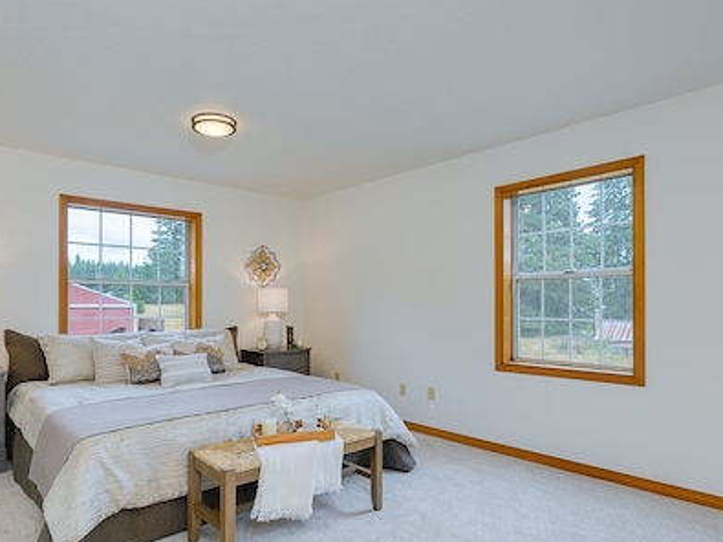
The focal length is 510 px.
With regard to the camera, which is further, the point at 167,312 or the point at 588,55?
the point at 167,312

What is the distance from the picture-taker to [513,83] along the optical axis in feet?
10.00

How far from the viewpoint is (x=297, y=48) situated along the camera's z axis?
8.26 feet

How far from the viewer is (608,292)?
12.1 ft

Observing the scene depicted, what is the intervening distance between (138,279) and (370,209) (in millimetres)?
2345

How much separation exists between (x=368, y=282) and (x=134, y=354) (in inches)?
94.1

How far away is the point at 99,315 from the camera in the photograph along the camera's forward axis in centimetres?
427

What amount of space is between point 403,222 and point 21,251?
3.27m

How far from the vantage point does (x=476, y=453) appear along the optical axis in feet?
13.2

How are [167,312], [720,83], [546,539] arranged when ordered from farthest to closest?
[167,312], [720,83], [546,539]

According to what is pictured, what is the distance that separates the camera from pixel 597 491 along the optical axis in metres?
3.27

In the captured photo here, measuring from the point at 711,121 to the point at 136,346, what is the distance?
399cm

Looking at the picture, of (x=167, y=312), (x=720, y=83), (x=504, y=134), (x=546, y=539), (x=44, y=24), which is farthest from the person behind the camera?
(x=167, y=312)

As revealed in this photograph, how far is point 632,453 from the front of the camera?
11.2ft

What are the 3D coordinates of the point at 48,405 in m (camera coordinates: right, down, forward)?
(-1.84, 0.79, 2.76)

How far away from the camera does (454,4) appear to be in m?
2.26

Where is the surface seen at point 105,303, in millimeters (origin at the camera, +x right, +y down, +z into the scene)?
(-2302, 289, 4319)

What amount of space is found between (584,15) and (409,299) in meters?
2.79

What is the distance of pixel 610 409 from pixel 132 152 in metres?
3.99

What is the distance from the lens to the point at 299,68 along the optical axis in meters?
2.72

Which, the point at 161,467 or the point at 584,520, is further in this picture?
the point at 584,520

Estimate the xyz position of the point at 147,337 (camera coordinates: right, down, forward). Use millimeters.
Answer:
(-1754, 547, 3953)

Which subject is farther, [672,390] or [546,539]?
[672,390]
